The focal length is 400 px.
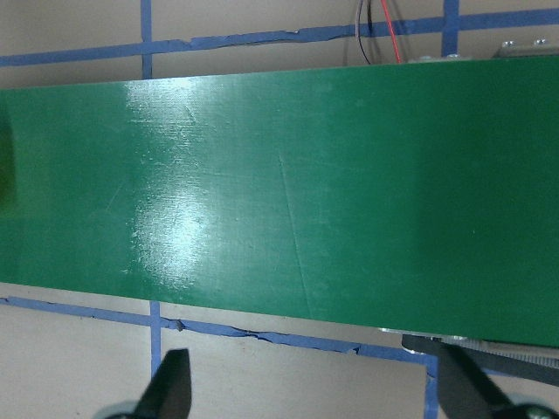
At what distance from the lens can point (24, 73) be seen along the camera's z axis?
14.83 inches

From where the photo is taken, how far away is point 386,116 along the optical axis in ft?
0.733

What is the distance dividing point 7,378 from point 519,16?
1.874 ft

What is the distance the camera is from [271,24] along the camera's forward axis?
30.6 centimetres

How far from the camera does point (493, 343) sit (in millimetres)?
222

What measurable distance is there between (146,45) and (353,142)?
0.698ft

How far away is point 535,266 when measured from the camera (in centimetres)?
21.0

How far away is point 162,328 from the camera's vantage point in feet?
1.203

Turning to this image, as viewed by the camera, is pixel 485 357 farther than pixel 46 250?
No

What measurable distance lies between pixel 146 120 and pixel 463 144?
0.194m

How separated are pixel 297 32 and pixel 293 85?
89 mm

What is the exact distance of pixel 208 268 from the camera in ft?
0.860

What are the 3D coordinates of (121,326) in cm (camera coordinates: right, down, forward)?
(-15.2, 11.1, 37.9)

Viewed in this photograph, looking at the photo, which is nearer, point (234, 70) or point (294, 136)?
point (294, 136)

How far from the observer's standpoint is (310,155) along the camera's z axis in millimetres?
237

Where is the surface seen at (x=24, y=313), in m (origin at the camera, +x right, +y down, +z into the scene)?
(-0.265, 0.108, 0.413)

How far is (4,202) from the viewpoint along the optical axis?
0.306m

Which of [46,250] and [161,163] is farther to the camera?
[46,250]

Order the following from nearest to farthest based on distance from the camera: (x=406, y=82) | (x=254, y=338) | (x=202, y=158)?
1. (x=406, y=82)
2. (x=202, y=158)
3. (x=254, y=338)

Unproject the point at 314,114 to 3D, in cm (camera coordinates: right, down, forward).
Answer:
(1.8, -5.5, 23.4)

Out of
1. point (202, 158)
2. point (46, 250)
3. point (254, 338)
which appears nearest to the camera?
point (202, 158)

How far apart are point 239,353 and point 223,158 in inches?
7.18

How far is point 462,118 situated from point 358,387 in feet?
0.723
